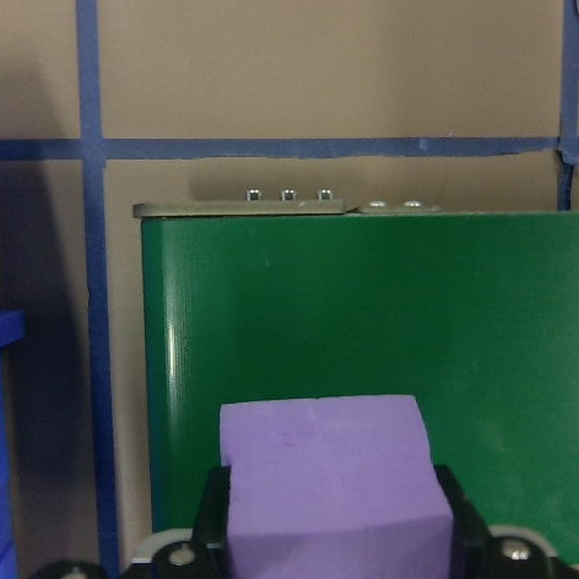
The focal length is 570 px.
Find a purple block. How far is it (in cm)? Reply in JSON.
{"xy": [339, 506], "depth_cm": 12.7}
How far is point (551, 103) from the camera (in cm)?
29.1
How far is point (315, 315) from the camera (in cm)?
22.1
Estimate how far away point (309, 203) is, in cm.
21.9
